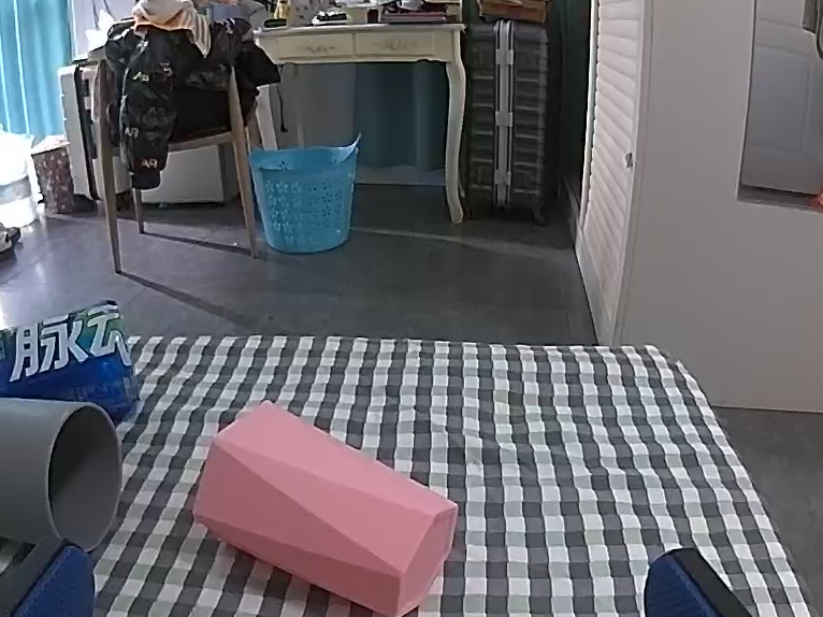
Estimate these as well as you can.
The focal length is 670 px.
### Claim one: the grey cup is longer than the laundry basket at x=304, y=188. Claim two: the grey cup is shorter than the laundry basket at x=304, y=188. Which one can be accepted, claim one or claim two?
Claim two

### Suppose a drawer is sized exactly for the laundry basket at x=304, y=188. Could the grey cup go in it?
Yes

